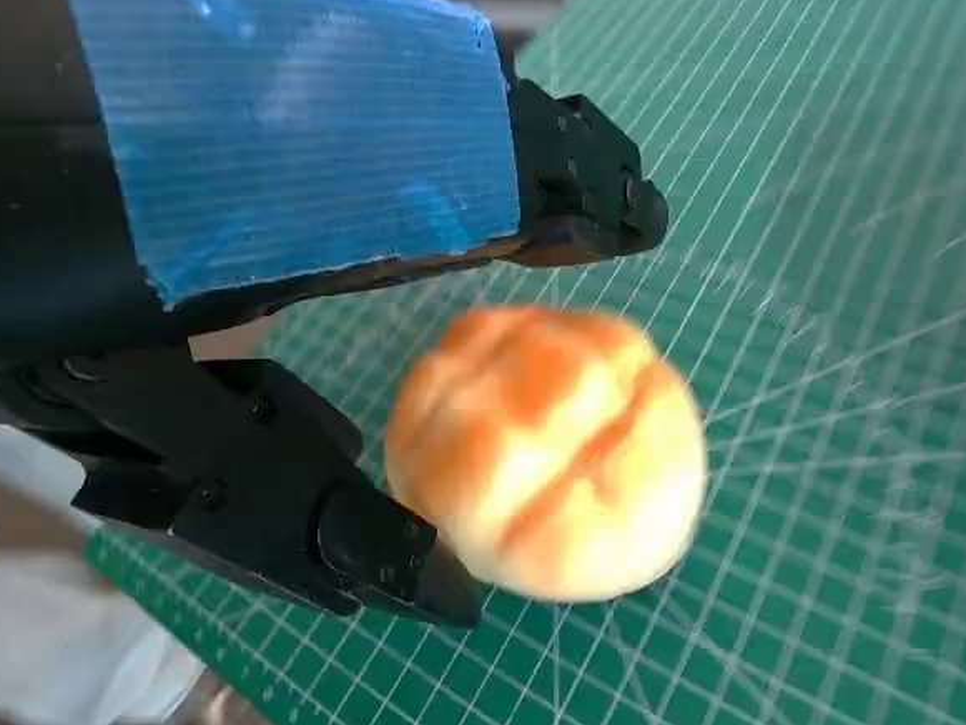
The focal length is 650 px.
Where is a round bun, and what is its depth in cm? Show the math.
Location: (544, 439)
Edges: (386, 454), (705, 454)
Size in the image = 705 - 386 = 319 px
True size ~ 7.4 cm
Distance from the camera = focal length * true size / size in the image = 650 * 7.4 / 319 = 15.1 cm
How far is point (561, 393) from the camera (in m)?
0.14
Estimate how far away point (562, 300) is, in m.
0.22
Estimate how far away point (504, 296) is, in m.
0.22
